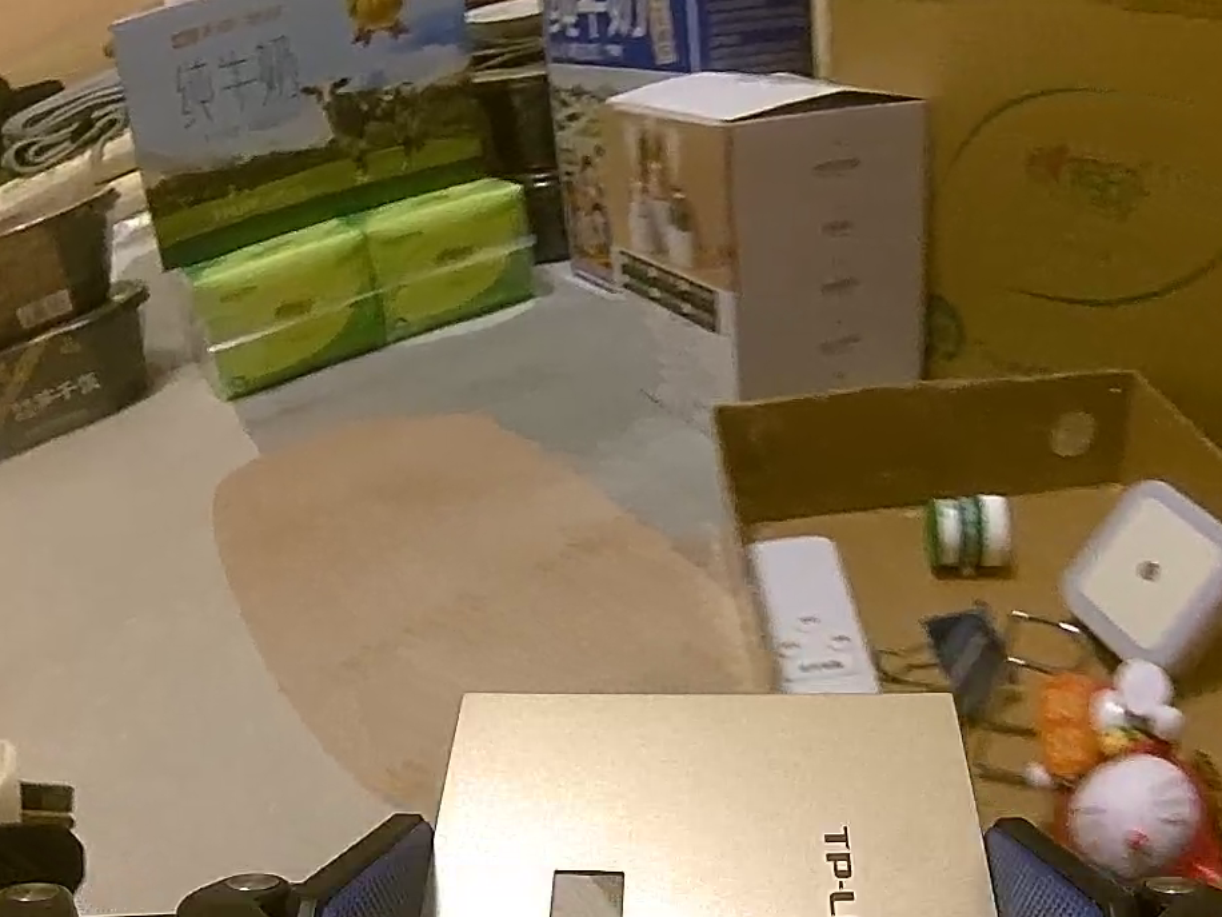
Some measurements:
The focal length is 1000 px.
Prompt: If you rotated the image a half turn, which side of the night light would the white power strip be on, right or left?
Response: Right

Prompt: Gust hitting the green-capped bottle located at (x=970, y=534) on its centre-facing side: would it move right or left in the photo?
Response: Right

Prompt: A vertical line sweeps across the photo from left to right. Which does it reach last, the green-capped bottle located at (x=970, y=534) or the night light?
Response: The night light

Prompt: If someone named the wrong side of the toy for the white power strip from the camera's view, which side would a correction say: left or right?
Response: Left

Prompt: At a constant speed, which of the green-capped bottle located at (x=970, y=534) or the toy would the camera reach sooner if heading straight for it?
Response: The toy

